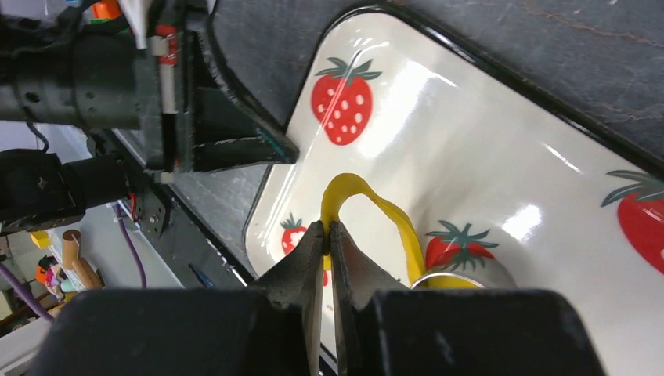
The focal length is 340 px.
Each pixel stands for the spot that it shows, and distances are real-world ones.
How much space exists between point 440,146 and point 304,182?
116 mm

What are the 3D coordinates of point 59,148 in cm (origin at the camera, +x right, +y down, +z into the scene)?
(-48.2, -7.3, 59.7)

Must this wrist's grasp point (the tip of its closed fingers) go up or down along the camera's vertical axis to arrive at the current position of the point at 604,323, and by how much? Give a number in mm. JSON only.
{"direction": "down", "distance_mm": 56}

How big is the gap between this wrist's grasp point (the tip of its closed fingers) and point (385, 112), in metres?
0.103

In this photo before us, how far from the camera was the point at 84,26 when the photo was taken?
0.186m

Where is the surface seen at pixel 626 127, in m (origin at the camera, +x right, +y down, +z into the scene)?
(0.138, -0.029, 0.156)

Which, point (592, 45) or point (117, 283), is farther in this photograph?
point (117, 283)

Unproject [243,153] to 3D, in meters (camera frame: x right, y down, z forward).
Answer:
(-0.063, -0.026, 0.245)

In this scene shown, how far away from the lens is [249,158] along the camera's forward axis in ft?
0.818

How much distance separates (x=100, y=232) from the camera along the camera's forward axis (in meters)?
0.598

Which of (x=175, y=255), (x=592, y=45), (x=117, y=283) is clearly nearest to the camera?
(x=592, y=45)

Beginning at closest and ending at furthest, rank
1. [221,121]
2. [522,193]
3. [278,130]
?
[522,193]
[221,121]
[278,130]

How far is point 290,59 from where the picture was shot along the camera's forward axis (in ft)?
0.840

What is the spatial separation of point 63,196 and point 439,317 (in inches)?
18.33

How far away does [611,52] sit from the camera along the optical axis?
0.152m

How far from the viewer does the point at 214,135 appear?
226mm

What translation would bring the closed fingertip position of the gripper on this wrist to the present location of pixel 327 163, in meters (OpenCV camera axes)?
(-0.001, -0.037, 0.109)

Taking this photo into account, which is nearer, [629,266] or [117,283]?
[629,266]

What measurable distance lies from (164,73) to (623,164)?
23.0cm

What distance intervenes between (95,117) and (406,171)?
0.189 m

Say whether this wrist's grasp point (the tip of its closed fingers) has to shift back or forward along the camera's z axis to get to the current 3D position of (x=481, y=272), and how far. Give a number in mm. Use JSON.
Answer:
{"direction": "forward", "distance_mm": 45}

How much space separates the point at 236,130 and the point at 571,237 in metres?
0.210

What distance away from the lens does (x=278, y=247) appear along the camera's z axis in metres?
0.321

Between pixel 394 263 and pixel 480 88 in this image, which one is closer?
pixel 480 88

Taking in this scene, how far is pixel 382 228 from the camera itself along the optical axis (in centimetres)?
24.7

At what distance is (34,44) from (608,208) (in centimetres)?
30.1

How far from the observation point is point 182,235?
1.408 ft
